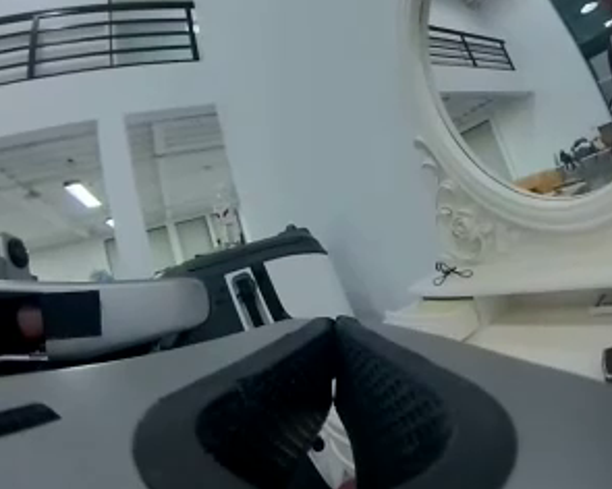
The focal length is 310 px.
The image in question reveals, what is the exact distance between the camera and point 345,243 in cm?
120.2

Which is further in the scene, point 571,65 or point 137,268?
point 137,268

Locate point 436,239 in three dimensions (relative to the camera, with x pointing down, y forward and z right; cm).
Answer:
(-0.4, 79.0, 34.1)

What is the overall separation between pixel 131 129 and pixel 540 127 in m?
3.108

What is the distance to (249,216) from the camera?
2284 mm

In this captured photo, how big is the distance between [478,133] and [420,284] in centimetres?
36.5

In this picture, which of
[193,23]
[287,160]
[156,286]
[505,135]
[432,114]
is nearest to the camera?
[156,286]

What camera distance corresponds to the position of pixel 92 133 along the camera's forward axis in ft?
7.585

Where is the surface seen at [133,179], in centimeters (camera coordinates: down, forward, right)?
(-45.9, 229.5, -136.1)

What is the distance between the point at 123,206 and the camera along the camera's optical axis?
7.360 ft

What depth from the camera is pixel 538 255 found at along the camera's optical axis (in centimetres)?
52.3

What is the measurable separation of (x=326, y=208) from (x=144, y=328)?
1.131 metres

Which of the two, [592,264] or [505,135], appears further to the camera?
[505,135]

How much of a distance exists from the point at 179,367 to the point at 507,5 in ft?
2.323

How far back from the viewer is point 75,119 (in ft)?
6.903

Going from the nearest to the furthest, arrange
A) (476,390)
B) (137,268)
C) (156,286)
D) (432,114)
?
(476,390) < (156,286) < (432,114) < (137,268)

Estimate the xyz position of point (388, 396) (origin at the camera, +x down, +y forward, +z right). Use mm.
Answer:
(44, 88, 23)

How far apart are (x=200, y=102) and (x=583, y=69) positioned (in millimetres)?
2748

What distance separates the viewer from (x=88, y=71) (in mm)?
2159

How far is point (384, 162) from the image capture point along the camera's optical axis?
0.862 metres

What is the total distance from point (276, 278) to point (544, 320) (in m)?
0.660

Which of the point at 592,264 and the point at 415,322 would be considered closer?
the point at 592,264

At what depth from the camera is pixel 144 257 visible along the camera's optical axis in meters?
2.288
